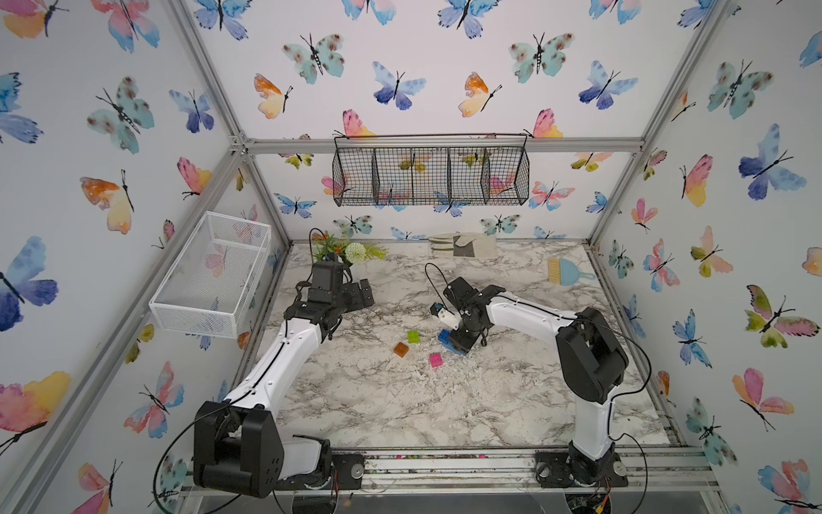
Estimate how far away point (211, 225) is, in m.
0.78
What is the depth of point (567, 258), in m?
1.19
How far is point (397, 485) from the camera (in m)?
0.74
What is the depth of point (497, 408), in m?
0.85
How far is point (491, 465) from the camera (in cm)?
76.7
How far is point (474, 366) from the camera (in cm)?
92.1
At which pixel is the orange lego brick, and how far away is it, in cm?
(401, 350), 94.3 cm
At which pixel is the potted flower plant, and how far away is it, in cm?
(349, 252), 97.6 cm
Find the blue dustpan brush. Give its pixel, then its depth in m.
(561, 271), 1.140 m
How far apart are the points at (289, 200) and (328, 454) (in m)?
0.82
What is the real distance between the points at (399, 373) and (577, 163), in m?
0.85
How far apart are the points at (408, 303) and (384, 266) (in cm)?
18.6
